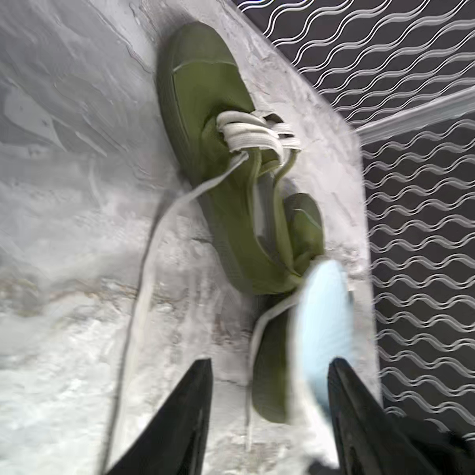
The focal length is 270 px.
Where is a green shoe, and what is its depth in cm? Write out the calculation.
Location: (266, 246)
Endpoints: (188, 179), (292, 135)
Size in the image = √((292 - 188)² + (179 - 135)²) = 113 px
Physical size ≈ 10.5 cm
Distance = focal length × physical size / size in the image = 270 × 10.5 / 113 = 25.1 cm
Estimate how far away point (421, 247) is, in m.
0.65
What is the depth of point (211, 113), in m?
0.25
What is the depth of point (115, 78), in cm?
21.7
